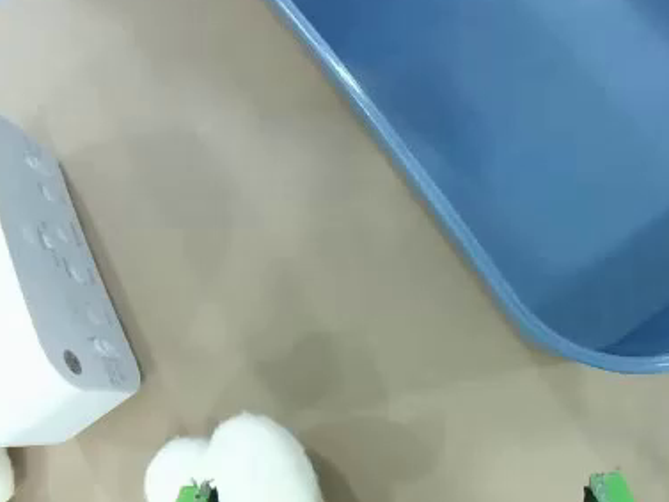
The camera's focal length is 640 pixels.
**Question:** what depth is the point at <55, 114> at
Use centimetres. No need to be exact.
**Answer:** 30 cm

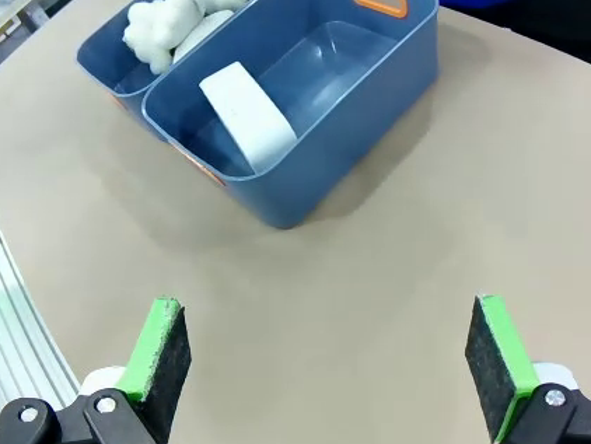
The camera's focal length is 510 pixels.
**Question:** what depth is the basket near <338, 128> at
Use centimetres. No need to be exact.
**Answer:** 43 cm

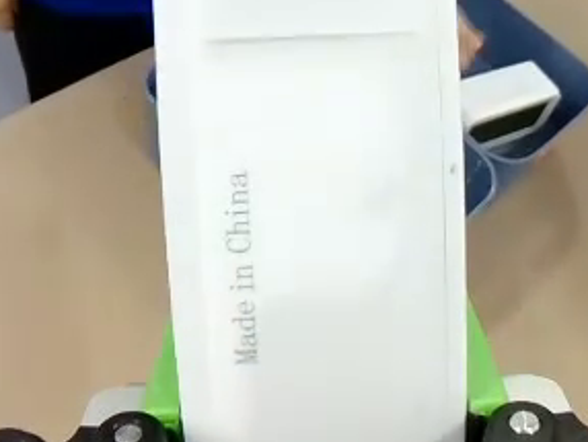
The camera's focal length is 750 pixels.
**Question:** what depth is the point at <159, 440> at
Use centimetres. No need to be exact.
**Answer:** 11 cm

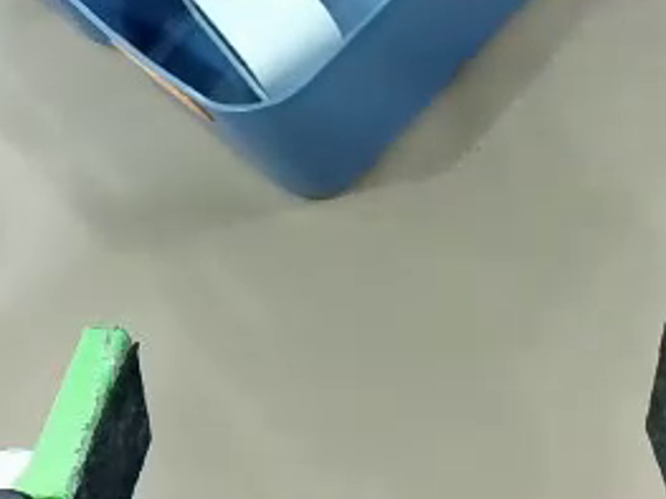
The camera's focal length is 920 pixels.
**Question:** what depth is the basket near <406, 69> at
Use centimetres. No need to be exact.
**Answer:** 45 cm

